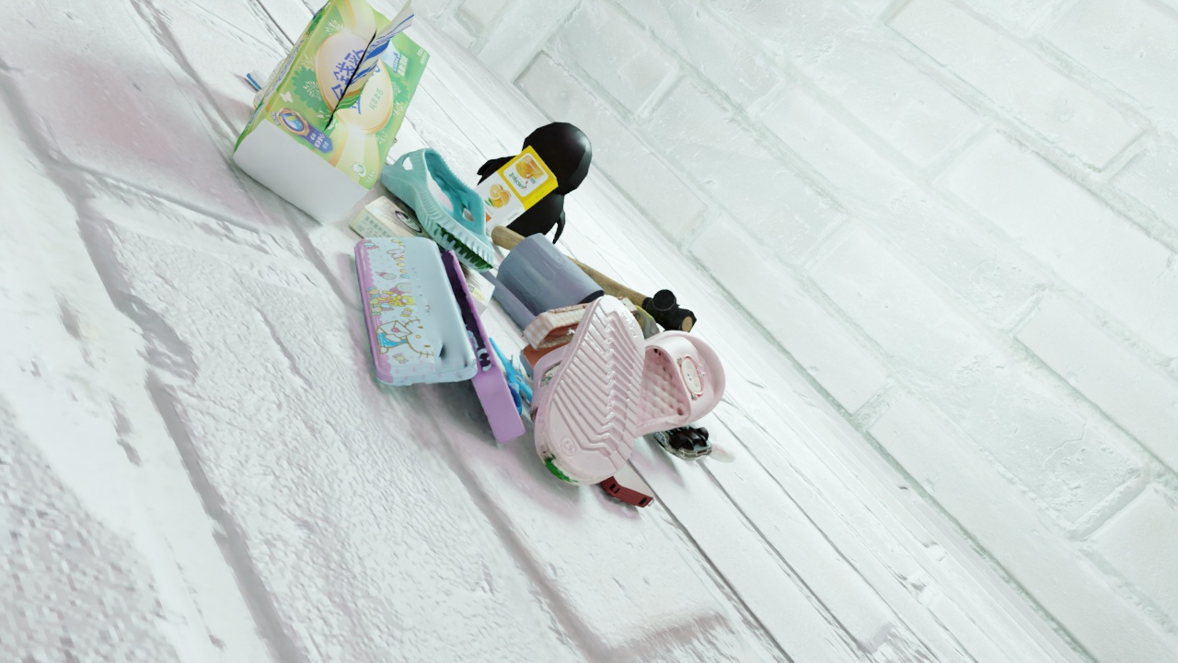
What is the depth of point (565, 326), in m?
0.83
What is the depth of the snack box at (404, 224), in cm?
84.0
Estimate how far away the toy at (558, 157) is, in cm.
123.1
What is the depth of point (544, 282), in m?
0.94
